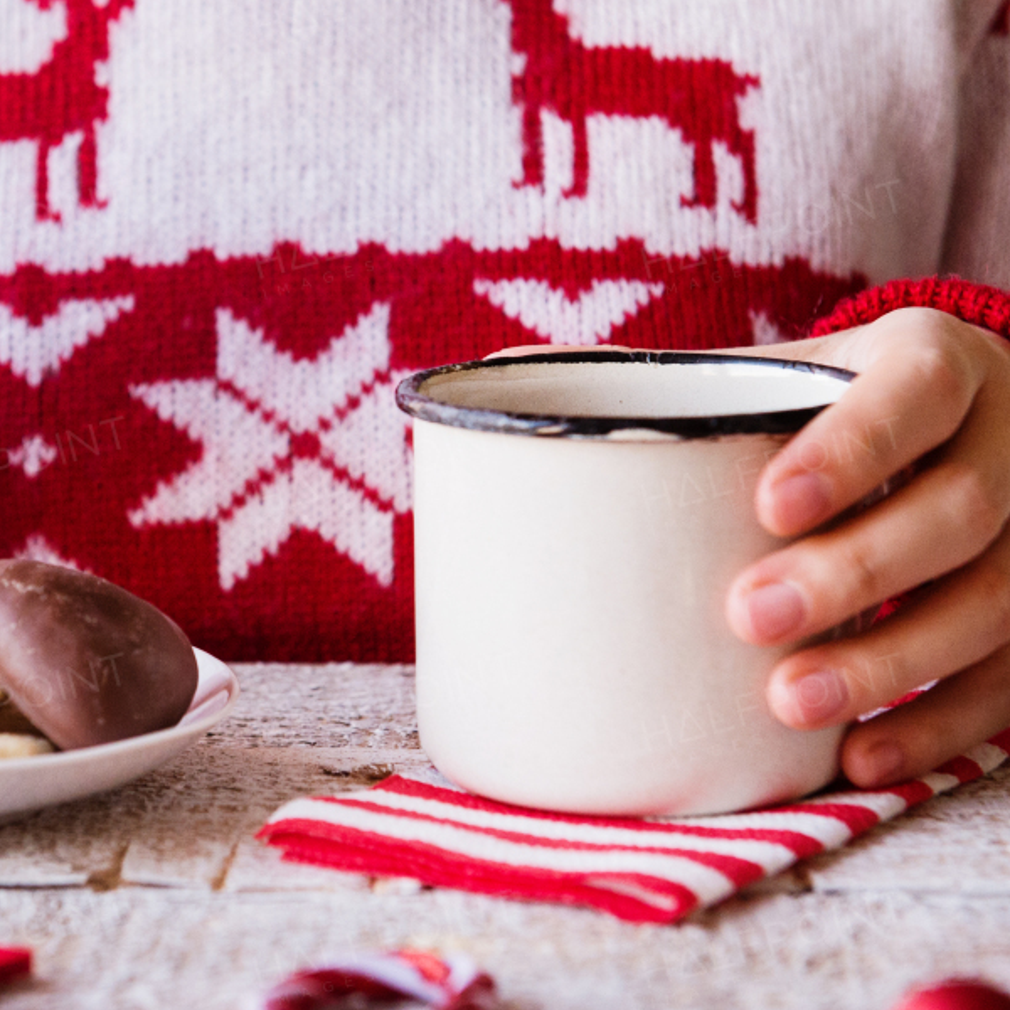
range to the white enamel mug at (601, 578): 20.9 in
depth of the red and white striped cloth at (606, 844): 21.0 in
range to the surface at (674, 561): 20.8 in
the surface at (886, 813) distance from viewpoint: 21.8 in
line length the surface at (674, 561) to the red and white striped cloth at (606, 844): 2.3 in
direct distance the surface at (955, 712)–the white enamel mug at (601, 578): 4.1 in
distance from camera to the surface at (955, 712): 23.0 in
